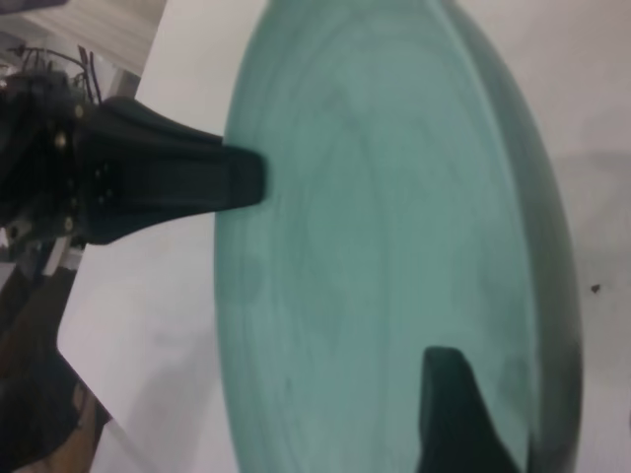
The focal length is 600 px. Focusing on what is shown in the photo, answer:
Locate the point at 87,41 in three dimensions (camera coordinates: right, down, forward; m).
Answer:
(-0.473, -0.425, 1.286)

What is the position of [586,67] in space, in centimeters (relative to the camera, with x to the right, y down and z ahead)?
(15.3, -9.7, 33.6)

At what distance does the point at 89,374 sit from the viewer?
2.370 feet

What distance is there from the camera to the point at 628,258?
0.292 metres

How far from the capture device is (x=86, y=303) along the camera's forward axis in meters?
0.788

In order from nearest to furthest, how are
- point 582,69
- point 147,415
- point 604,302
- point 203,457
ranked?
point 604,302, point 582,69, point 203,457, point 147,415

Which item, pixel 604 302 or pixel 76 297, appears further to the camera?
pixel 76 297

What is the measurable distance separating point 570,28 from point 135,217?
0.268 m

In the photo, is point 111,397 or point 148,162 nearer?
point 148,162

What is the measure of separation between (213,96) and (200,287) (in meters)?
0.208

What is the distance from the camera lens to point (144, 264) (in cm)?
68.9

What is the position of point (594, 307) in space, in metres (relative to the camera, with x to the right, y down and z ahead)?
(0.140, 0.033, 0.299)

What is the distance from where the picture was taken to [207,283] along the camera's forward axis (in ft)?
1.888

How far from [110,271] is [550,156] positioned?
572 mm

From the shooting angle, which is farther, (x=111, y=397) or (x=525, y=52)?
(x=111, y=397)

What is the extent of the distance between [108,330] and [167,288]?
130 millimetres

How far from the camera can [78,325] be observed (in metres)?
0.789

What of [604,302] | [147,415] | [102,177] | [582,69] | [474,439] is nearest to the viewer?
[474,439]

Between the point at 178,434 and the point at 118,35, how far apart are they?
0.979 metres

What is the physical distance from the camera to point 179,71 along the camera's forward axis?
0.724m

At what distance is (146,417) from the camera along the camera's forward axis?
0.597 metres

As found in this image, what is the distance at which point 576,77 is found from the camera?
0.339m

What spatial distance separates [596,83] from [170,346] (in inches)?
17.45
